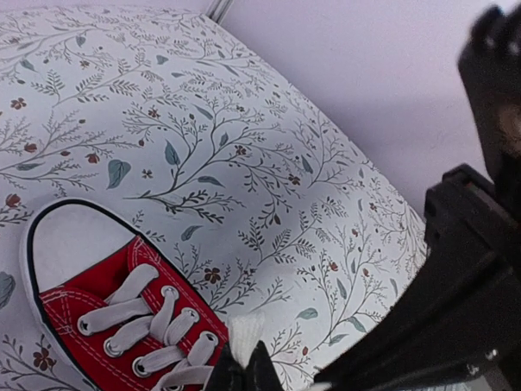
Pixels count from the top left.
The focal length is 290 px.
[request] What's the distance to the red shoe from the camera position?
[reply] 12.3 cm
[request] In this wrist-cam shot, is the red shoe right of the fingers?
[reply] No
